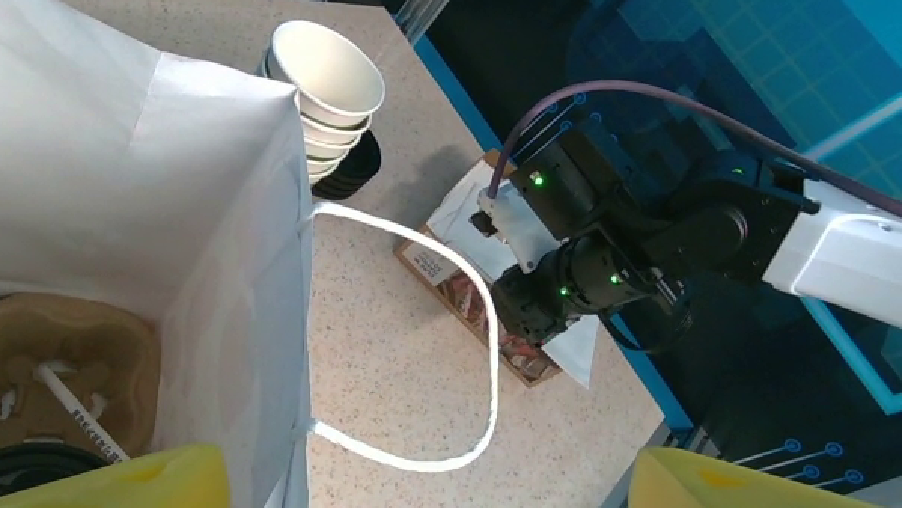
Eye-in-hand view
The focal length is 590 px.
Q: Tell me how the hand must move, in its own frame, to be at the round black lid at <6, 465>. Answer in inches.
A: Left by 6.7 in; down by 4.2 in; forward by 3.9 in
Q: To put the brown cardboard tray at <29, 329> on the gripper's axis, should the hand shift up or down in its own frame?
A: Down
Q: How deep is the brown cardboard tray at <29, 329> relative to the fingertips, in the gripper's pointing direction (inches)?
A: Approx. 8.6 in
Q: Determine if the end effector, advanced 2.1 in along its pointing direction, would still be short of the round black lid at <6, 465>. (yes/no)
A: Yes
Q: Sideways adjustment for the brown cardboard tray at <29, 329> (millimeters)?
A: Left by 239 mm
